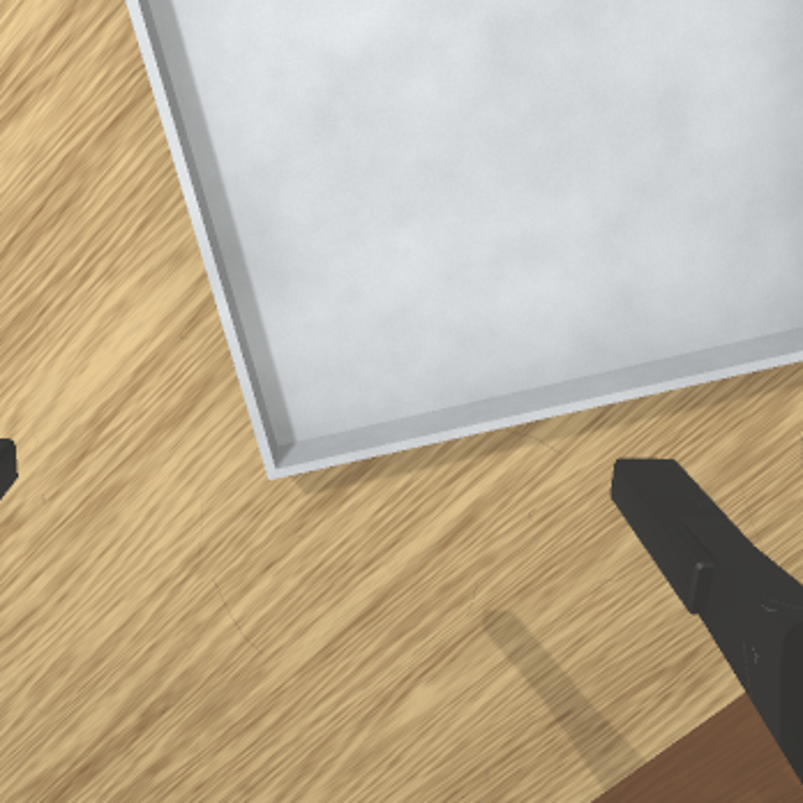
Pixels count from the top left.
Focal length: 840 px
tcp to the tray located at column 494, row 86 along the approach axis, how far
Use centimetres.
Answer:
around 20.3 centimetres
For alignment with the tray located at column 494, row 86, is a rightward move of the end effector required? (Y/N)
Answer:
Y
